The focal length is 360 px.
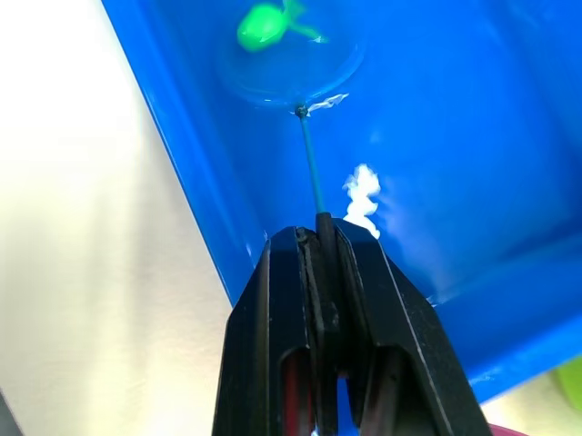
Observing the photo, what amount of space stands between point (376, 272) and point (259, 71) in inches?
4.86

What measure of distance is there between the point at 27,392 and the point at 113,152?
0.11 meters

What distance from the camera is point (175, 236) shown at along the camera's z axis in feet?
0.53

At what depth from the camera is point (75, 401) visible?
0.508ft

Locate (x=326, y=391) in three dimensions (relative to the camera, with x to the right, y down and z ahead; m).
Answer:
(0.006, 0.032, 0.064)

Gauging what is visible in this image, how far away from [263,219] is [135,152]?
0.07m

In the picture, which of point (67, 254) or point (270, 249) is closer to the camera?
point (270, 249)

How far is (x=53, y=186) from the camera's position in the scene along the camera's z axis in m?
0.17

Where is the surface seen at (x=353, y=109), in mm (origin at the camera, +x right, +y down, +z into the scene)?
(29, -49, 165)

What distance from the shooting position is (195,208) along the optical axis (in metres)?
0.14

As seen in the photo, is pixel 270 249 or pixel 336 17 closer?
pixel 270 249

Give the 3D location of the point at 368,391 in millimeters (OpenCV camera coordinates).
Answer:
(13, 30, 59)

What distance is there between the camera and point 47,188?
0.546ft

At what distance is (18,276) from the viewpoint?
0.527 ft

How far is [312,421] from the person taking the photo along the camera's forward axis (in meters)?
0.06

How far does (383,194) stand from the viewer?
0.540 feet

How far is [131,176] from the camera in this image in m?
0.17

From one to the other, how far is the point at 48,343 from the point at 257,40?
0.533 feet

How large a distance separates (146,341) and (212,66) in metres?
0.13

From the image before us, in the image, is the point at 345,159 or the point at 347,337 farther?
the point at 345,159

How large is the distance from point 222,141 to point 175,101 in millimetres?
29
